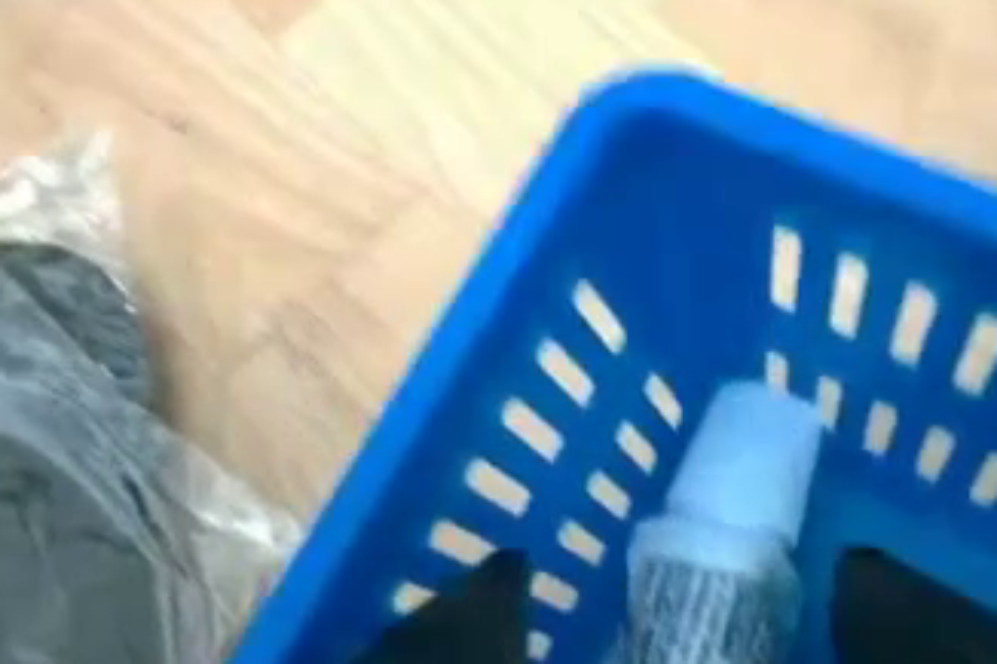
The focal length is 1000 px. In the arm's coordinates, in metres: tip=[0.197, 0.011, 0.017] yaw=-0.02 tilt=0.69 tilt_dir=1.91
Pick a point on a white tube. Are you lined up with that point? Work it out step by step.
White tube: pixel (707, 625)
Where the gripper would land, going straight down: (677, 589)
Error right in the picture: about 0.003 m
Error up in the picture: about -0.004 m
Picture right, in the arm's axes = (cos(yaw), sin(yaw)) = (cos(-0.02), sin(-0.02)) = (1.000, -0.020)
Picture up, in the arm's axes = (-sin(yaw), cos(yaw)) = (0.020, 1.000)
Move = error right * picture right + error up * picture up = 0.003 * (1.000, -0.020) + (-0.004) * (0.020, 1.000) = (0.003, -0.004) m
New position = tip + move = (0.197, 0.011) + (0.003, -0.004) = (0.200, 0.007) m
Length of the move = sqrt(0.003^2 + (-0.004)^2) = 0.005 m
Lined up (within 0.02 m)? 0.005 < 0.02, so yes
